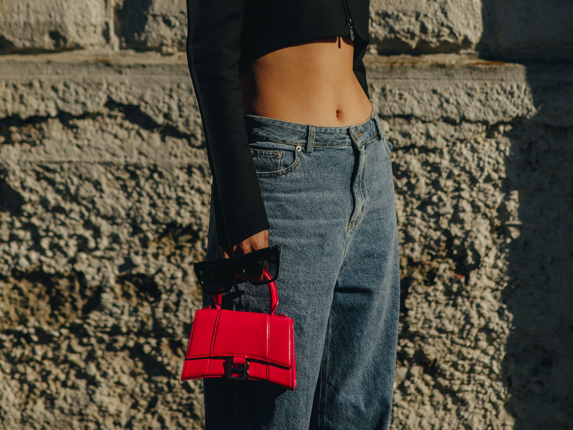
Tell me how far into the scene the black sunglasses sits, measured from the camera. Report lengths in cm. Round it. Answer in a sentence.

The camera sees the black sunglasses at a depth of 106 cm.

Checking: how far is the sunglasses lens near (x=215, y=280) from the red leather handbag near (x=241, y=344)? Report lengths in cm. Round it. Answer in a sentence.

From the sunglasses lens near (x=215, y=280) to the red leather handbag near (x=241, y=344) it is 12 cm.

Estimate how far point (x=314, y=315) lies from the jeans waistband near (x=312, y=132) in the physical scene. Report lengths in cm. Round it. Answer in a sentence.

Between the jeans waistband near (x=312, y=132) and point (x=314, y=315), the distance is 34 cm.

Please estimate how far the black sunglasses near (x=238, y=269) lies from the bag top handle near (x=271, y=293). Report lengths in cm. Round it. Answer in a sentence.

Taking depth into account, the black sunglasses near (x=238, y=269) and the bag top handle near (x=271, y=293) are 8 cm apart.

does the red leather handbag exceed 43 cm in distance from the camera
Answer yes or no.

Yes

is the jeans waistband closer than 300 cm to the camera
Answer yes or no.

Yes

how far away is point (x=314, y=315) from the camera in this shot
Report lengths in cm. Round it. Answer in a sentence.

The distance between the camera and point (x=314, y=315) comes out to 112 cm.

